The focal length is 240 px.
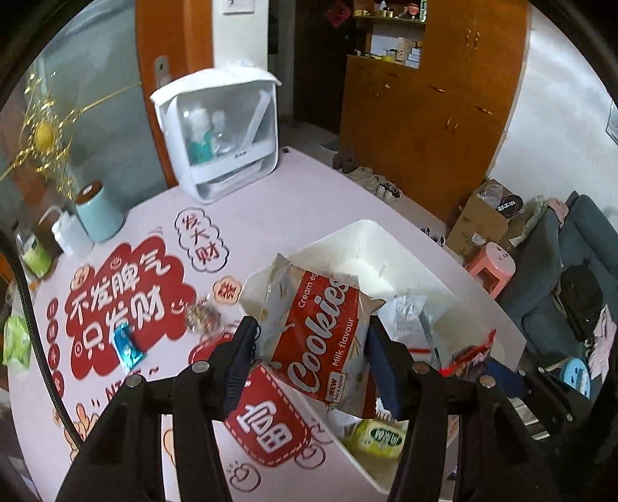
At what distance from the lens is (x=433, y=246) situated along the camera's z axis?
0.462 meters

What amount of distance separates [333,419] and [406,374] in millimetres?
199

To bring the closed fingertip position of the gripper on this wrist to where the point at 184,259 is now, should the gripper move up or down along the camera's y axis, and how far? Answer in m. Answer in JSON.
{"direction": "up", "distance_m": 0.040}

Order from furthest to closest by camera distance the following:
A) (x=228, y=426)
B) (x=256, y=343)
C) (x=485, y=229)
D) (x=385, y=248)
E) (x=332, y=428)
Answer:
1. (x=485, y=229)
2. (x=385, y=248)
3. (x=228, y=426)
4. (x=332, y=428)
5. (x=256, y=343)

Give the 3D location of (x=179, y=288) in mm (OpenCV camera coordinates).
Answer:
(-227, 46, 376)

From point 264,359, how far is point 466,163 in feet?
5.749

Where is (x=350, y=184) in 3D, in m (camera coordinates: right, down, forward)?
(0.113, -0.203, 0.592)

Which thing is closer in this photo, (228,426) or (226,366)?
(226,366)

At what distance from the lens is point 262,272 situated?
0.302m

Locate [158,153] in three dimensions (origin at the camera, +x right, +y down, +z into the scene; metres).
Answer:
(-0.410, -0.299, 0.515)

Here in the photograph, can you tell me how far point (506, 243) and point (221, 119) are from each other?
5.551 ft

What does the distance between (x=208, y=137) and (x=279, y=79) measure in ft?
9.168

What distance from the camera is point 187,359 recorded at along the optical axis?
30.0 cm

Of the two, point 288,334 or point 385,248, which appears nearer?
point 288,334

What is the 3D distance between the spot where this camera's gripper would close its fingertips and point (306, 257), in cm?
21.3

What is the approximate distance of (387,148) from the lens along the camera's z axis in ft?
5.644

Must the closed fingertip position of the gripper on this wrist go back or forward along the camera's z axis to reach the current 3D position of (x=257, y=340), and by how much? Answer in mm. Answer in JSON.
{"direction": "back", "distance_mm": 27}

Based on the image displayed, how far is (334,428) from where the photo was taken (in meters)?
0.214

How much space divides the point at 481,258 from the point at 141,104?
1.635 metres

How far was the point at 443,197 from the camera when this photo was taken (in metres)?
1.544

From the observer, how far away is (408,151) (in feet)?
5.207

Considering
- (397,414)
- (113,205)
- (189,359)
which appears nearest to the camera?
(397,414)

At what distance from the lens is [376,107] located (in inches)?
61.66

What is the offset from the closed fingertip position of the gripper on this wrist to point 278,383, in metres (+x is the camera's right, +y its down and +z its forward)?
(-0.039, 0.129, 0.161)

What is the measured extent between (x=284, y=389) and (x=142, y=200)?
2.144 feet

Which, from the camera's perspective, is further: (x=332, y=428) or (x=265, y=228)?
(x=265, y=228)

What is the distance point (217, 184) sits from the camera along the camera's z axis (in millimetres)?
496
